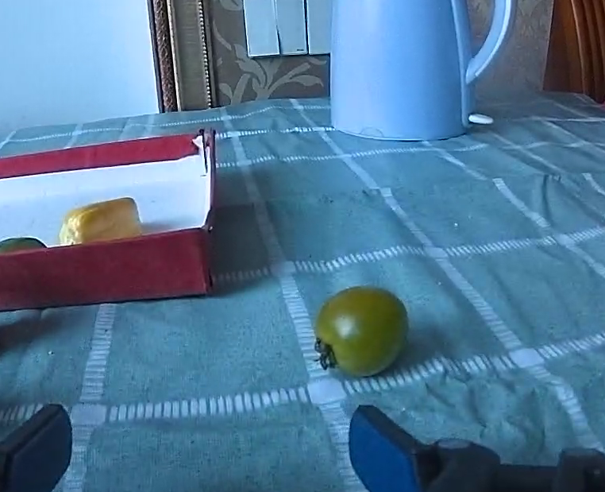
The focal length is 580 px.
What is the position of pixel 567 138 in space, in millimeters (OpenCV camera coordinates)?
(282, -113, 575)

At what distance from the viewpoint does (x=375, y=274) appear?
0.993 feet

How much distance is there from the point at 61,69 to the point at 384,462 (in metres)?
0.816

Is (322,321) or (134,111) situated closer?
(322,321)

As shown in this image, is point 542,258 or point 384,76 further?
point 384,76

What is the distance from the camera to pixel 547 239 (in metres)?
0.344

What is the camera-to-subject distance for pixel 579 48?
2.722 feet

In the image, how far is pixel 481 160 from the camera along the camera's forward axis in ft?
1.616

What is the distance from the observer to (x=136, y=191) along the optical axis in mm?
419

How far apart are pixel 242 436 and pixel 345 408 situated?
0.127 feet

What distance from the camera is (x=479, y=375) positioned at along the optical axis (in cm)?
22.4

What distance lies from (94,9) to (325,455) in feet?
2.506

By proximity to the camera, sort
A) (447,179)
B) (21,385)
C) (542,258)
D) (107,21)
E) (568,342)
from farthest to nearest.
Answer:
1. (107,21)
2. (447,179)
3. (542,258)
4. (568,342)
5. (21,385)

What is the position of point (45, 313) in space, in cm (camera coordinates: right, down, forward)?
(-12.5, 3.3, 27.1)

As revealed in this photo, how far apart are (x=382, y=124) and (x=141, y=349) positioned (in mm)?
390

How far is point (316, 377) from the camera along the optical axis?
0.747 ft

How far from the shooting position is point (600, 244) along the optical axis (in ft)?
1.099

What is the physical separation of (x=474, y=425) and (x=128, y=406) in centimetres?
12.6

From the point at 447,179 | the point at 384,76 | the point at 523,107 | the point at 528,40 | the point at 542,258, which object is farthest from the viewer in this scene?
the point at 528,40

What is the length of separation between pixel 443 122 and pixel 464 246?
263mm

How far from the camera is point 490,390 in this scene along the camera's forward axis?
0.693 feet

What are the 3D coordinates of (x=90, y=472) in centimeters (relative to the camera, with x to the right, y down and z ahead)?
(-6.8, 7.5, 17.6)

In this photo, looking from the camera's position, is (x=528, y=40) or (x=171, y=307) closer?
(x=171, y=307)
